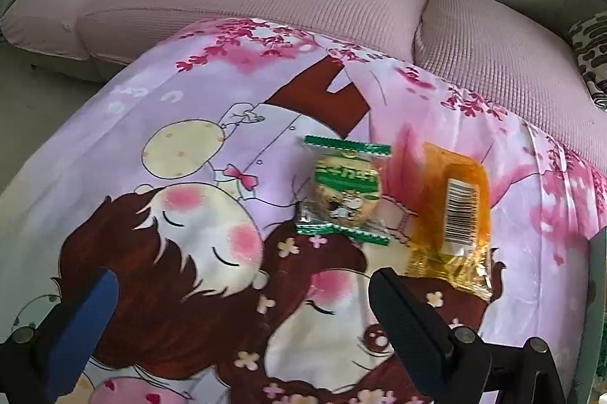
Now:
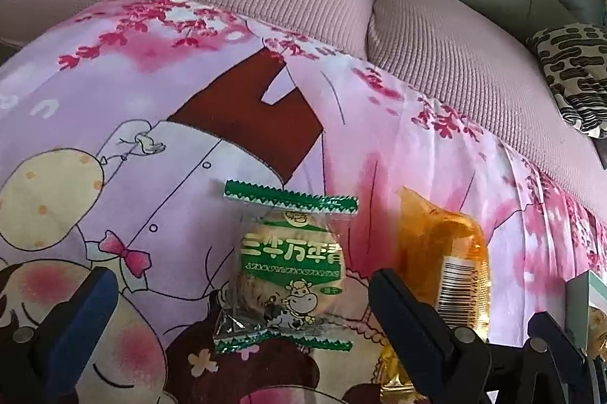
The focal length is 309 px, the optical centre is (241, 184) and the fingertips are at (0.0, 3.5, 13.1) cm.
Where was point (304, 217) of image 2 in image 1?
[353, 153]
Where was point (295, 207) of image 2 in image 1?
[349, 149]
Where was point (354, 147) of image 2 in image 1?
[393, 120]
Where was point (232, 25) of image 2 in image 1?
[303, 40]
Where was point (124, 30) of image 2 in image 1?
[222, 44]
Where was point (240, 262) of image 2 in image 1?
[314, 176]
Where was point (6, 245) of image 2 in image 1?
[152, 176]
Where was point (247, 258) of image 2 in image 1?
[318, 174]
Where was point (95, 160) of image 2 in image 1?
[217, 125]
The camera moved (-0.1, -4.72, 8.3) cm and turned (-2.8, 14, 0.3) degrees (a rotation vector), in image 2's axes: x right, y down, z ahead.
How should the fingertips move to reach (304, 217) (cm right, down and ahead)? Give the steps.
Same point in image 1: (353, 153)
Lens distortion: small
With the camera's turn undone = (353, 153) rotated by (2.8, -14, -0.3) degrees = (273, 139)
Shift in y = 139 - 217 = -78 px
Pixels from centre = 139 - 184 = -45 px
Depth = (focal length * move down - pixels from centre * move ahead) / shift = (309 * (-4.72) - (-45) * 8.3) / (-78) = (-1458.48 - (-373.5)) / (-78) = -1084.98 / (-78) = 13.9 cm
Right of the camera = (x - centre x) * depth / focal length = (304 - 241) * 13.9 / 309 = 2.8 cm
Down from the camera = (y - centre y) * depth / focal length = (217 - 184) * 13.9 / 309 = 1.5 cm
Offset = (right, down, depth) - fingertips = (2.8, 1.5, 13.9) - (0.0, 3.5, 13.1) = (2.8, -2.0, 0.8) cm
Would closing now pinch that exact spot? maybe
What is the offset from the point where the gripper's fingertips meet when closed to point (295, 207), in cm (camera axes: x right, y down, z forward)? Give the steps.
Same point in image 1: (349, 149)
Lens distortion: small
With the camera's turn undone = (349, 149) rotated by (2.8, -14, -0.3) degrees = (270, 135)
Shift in y = 135 - 207 = -72 px
Pixels from centre = 135 - 184 = -49 px
Depth = (focal length * move down - pixels from centre * move ahead) / shift = (309 * (-4.72) - (-49) * 8.3) / (-72) = (-1458.48 - (-406.7)) / (-72) = -1051.78 / (-72) = 14.6 cm
Right of the camera = (x - centre x) * depth / focal length = (295 - 241) * 14.6 / 309 = 2.6 cm
Down from the camera = (y - centre y) * depth / focal length = (207 - 184) * 14.6 / 309 = 1.1 cm
Offset = (right, down, depth) - fingertips = (2.6, 1.1, 14.6) - (0.0, 3.5, 13.1) = (2.6, -2.4, 1.5) cm
Would closing now pinch that exact spot? no
